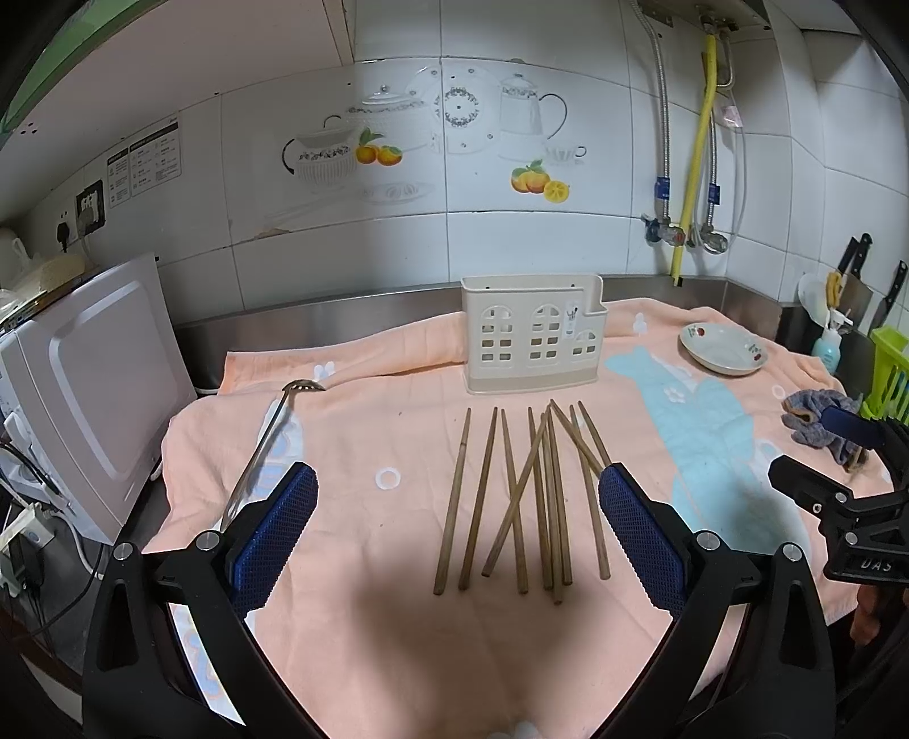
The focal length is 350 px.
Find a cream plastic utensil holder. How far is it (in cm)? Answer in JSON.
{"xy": [534, 329], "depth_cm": 42.3}
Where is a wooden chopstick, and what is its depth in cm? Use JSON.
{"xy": [462, 450], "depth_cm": 36.4}
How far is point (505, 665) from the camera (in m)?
0.168
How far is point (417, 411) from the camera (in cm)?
42.6
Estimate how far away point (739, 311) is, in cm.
59.3
